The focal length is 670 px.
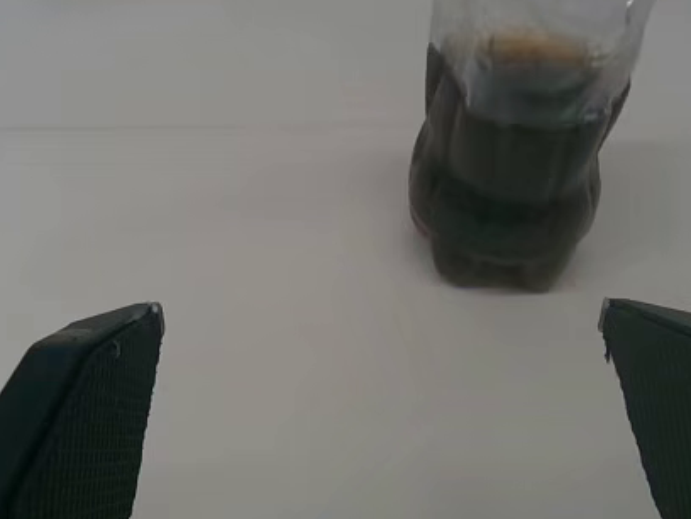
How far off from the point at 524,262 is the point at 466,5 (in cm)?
8.0

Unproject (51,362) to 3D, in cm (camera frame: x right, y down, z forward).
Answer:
(-3.2, 1.1, 7.2)

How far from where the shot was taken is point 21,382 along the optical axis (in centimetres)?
6.8

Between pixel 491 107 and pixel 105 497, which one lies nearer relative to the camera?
pixel 105 497

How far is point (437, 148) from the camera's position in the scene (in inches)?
8.22

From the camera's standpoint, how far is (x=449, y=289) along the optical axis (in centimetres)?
23.6

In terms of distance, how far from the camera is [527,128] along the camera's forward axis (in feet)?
0.603

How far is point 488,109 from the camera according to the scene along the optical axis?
18.4 cm

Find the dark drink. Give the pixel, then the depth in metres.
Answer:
[510, 177], 0.194 metres

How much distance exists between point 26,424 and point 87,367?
1.0 centimetres

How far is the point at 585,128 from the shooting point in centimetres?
18.6

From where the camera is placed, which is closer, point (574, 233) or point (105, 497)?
point (105, 497)

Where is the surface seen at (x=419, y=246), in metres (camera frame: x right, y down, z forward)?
(0.027, -0.005, 0.250)

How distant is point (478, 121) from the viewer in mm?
188

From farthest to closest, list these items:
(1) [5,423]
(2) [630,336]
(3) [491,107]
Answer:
(3) [491,107]
(2) [630,336]
(1) [5,423]

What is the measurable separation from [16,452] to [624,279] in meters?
0.218

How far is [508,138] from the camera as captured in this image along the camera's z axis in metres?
0.187

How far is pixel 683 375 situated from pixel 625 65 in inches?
4.82
